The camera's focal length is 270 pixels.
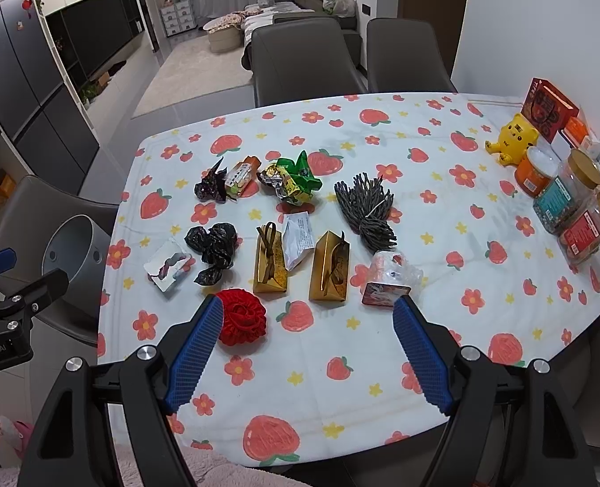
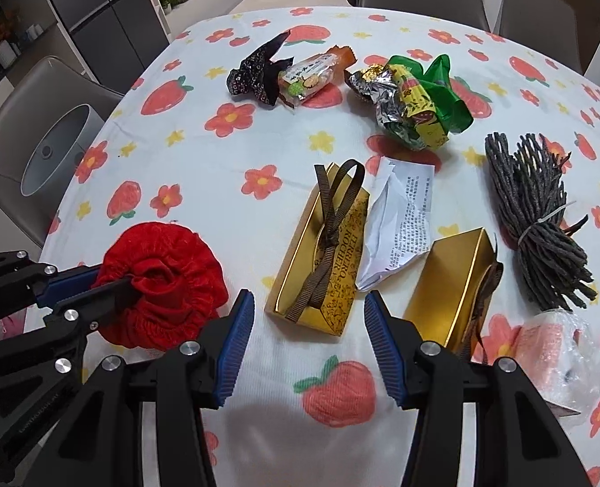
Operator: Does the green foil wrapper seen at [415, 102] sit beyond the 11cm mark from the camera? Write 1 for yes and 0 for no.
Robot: 1
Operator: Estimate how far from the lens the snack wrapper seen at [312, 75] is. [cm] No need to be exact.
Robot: 24
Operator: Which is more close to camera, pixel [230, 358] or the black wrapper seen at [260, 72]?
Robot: pixel [230, 358]
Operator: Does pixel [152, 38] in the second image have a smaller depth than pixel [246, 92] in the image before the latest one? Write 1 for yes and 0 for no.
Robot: 1
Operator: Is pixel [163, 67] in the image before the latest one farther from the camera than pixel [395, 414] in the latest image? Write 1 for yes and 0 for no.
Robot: 1
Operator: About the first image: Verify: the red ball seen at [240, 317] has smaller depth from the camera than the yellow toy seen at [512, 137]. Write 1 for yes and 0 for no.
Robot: 1
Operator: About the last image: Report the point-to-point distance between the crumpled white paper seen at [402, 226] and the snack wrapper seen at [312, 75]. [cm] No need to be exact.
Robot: 18
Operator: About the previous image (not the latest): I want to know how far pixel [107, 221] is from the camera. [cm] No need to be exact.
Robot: 77
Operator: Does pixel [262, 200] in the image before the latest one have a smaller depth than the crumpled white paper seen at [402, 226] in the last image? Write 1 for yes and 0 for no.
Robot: 0
